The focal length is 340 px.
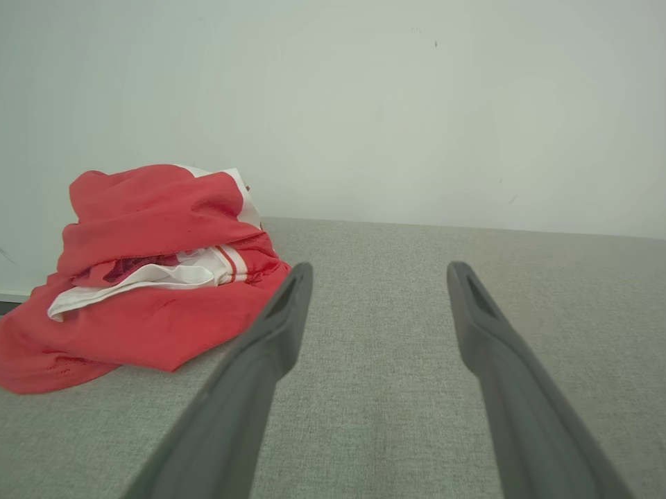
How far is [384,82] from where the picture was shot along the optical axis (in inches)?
20.94

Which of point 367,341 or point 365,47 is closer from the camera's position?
point 367,341

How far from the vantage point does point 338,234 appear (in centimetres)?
43.1

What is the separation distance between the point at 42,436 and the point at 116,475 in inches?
2.49

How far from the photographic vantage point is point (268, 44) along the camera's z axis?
52.3cm

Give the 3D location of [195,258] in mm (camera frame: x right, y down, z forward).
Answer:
(-115, 7, 302)

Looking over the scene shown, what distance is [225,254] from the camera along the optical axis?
0.30m

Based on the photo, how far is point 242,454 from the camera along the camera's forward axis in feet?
0.22

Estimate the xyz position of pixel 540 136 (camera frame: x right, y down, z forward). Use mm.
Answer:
(357, -196, 546)

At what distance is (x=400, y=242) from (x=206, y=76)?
41.3 centimetres

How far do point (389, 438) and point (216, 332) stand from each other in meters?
0.14

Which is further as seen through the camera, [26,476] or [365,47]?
[365,47]

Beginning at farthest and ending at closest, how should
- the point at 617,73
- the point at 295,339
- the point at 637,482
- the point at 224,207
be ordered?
the point at 617,73 > the point at 224,207 > the point at 637,482 > the point at 295,339

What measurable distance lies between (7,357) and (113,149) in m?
0.47

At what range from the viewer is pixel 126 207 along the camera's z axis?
0.29 m

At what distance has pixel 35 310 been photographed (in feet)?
0.86

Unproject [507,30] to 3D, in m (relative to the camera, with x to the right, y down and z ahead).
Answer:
(0.266, -0.337, 0.480)

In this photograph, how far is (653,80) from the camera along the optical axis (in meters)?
0.49

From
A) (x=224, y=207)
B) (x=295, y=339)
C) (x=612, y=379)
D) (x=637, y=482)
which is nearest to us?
(x=295, y=339)

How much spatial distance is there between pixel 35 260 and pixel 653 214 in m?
1.25

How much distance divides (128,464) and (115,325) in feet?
0.31

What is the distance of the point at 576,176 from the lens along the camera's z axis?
0.57 m

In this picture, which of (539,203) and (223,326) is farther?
(539,203)
